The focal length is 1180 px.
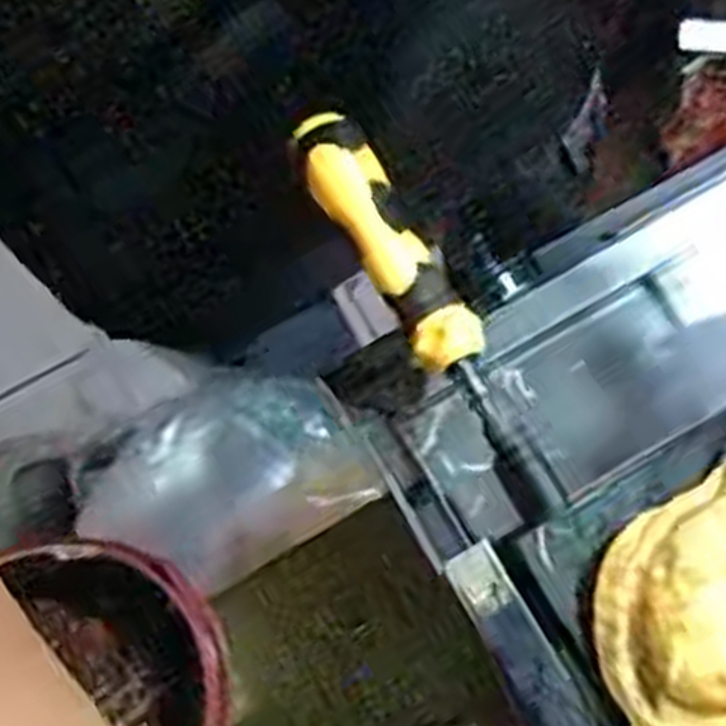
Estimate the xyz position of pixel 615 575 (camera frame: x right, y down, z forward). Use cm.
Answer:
(8.7, 7.3, 40.2)

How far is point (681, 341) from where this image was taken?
1.634ft

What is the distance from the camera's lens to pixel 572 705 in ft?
1.342

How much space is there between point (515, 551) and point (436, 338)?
8.4 centimetres

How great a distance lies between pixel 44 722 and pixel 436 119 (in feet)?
1.485

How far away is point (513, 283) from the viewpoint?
1.736 ft

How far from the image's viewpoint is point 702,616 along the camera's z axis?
38.4cm

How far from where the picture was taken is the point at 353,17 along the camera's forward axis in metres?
0.677

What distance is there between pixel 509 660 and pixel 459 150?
1.266 ft

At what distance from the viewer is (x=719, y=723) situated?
0.382 metres

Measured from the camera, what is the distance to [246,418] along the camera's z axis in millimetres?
777

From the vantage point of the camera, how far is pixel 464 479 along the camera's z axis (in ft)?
1.626

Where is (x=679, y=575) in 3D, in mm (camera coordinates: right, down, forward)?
(107, 72, 389)

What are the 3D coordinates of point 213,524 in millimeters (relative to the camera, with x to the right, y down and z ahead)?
(-89, 98, 726)

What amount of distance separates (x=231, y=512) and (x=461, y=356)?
0.322 m

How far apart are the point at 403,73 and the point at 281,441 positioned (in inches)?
9.60

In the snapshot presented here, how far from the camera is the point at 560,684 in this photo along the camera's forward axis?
412 mm

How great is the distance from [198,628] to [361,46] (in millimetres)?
354
